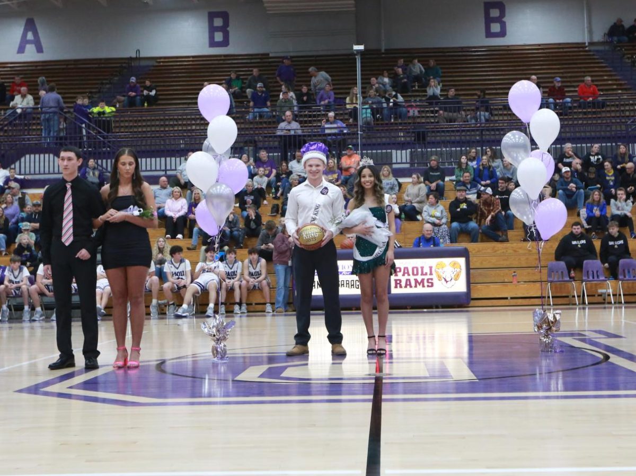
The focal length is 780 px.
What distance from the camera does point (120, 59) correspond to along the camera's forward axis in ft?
96.3

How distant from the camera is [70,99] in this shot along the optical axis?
88.8 ft

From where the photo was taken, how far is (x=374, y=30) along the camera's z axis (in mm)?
29109

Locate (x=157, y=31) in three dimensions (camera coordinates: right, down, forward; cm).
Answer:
(-614, -791, 2973)

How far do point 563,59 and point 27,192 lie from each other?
1834cm

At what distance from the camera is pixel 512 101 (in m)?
9.00

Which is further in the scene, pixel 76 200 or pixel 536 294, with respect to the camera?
pixel 536 294

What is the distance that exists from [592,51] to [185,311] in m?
20.0

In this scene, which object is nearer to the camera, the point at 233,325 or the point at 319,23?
the point at 233,325

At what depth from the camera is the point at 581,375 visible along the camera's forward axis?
17.6ft

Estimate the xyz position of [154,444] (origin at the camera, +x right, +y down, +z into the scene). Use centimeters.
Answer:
(-74, 94, 352)

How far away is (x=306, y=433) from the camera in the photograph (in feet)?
12.1

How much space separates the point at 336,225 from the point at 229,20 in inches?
960

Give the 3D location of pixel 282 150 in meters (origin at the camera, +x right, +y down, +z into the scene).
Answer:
(-0.93, -2.25, 20.11)

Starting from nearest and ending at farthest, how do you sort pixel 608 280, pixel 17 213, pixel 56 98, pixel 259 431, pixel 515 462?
1. pixel 515 462
2. pixel 259 431
3. pixel 608 280
4. pixel 17 213
5. pixel 56 98

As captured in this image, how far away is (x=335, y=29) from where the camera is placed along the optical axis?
28453 millimetres

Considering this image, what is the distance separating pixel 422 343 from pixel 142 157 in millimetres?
14300

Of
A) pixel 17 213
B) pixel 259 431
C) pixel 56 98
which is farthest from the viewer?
pixel 56 98

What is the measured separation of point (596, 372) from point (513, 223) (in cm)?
1181

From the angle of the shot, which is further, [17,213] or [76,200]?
[17,213]

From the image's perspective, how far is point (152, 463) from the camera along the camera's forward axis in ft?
10.4

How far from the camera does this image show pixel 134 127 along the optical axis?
2228 cm

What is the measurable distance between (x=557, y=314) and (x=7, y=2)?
2633 cm
